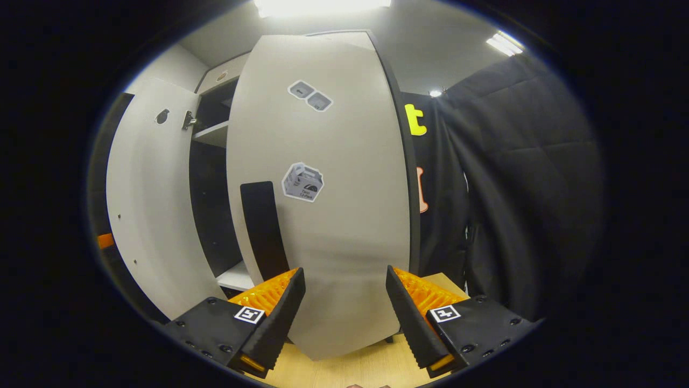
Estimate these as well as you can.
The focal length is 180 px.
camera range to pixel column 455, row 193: 89 centimetres
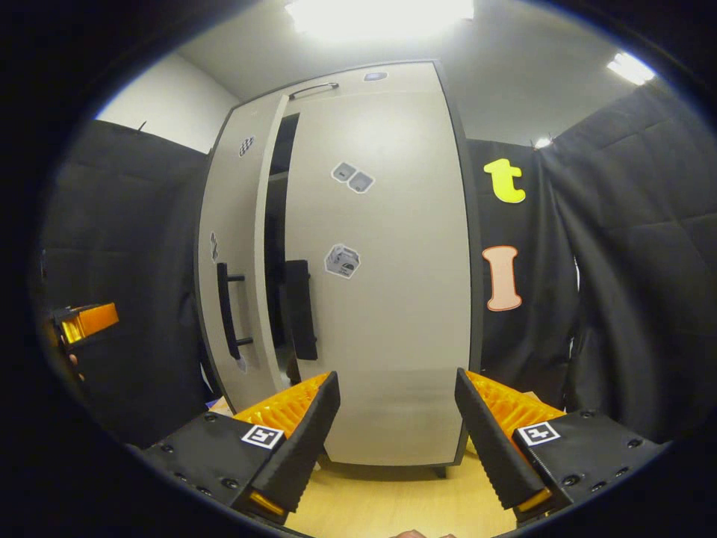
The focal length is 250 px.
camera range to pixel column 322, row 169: 31 centimetres
